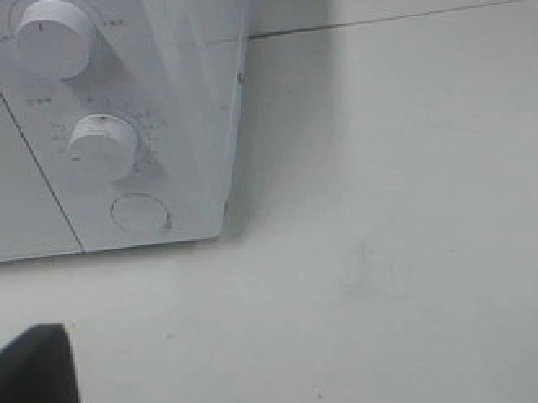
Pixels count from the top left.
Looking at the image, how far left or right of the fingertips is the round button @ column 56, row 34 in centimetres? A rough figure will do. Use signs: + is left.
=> +11
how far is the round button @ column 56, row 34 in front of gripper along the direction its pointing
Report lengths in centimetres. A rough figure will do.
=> 29
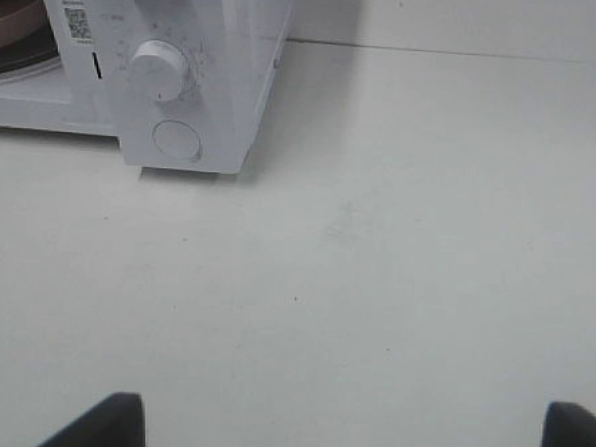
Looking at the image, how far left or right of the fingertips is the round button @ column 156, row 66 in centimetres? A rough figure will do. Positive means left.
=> +12
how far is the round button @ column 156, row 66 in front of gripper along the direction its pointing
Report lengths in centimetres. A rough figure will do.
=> 37
